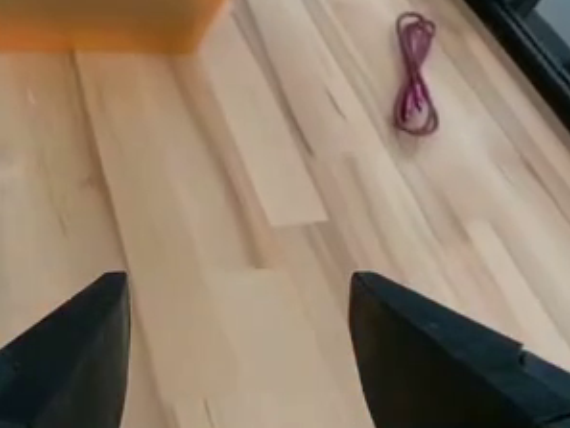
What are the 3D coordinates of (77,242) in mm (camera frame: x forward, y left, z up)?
(333, 115, -16)

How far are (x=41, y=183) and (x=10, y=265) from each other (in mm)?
57

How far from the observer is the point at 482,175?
48.0 centimetres

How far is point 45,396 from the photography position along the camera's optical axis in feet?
0.198

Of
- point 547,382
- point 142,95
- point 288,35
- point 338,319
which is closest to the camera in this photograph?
point 547,382

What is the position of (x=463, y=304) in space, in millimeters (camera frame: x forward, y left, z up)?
(403, -106, -55)

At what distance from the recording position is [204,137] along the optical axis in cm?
40.9

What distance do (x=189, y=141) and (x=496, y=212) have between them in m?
0.220

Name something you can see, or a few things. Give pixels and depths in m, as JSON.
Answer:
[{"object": "box", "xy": [83, 10], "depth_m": 0.384}]

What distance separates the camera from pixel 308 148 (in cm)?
43.6

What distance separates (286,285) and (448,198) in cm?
14.9

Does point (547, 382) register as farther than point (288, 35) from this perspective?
No

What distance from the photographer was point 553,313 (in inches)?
16.69

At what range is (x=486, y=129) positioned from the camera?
20.24 inches

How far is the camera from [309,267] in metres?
0.378

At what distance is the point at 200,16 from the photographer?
41.8 cm

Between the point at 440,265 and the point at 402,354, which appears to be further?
the point at 440,265

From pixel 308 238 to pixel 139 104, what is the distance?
0.143 m
